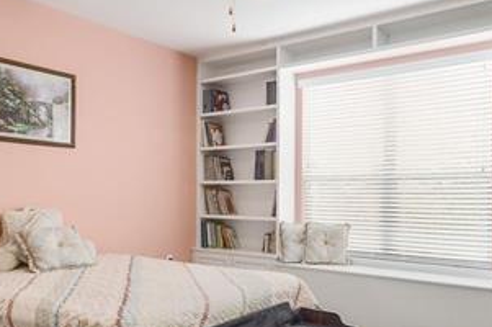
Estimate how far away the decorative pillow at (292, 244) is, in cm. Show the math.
Edge pixels: (292, 222), (292, 263)
Physical size ≈ 37.7 cm
Size in pixels = 263 − 222 = 41 px
Focal length ≈ 490 px
Distance = focal length × physical size ÷ size in pixels = 490 × 37.7 ÷ 41 = 450.6 cm
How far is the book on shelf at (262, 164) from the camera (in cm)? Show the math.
Edge pixels: (264, 149), (264, 180)
Physical size ≈ 30.5 cm
Size in pixels = 180 − 149 = 31 px
Distance = focal length × physical size ÷ size in pixels = 490 × 30.5 ÷ 31 = 482.1 cm
